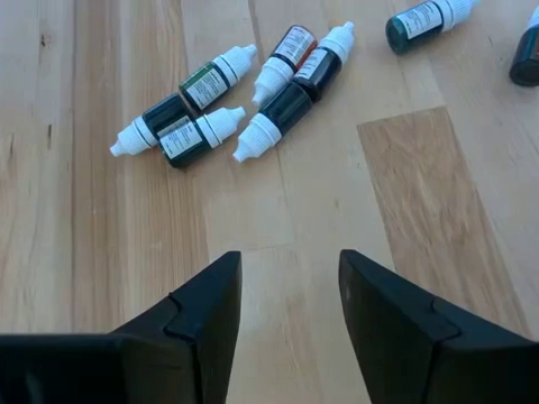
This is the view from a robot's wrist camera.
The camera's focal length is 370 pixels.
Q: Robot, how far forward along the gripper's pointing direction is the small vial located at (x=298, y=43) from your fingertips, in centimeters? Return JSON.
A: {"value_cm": 11.4}
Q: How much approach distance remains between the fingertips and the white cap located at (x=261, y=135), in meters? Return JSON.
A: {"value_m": 0.089}
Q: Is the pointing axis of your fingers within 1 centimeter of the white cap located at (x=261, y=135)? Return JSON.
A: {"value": false}
